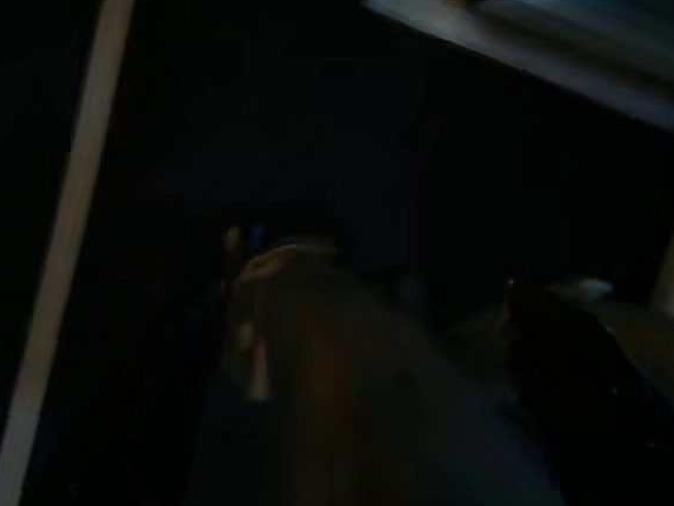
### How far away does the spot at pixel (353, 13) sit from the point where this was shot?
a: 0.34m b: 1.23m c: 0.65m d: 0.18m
c

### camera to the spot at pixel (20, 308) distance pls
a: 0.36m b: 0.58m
b

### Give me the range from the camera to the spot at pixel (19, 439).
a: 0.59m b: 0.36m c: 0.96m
a

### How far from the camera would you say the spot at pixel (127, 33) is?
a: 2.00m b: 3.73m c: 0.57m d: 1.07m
c

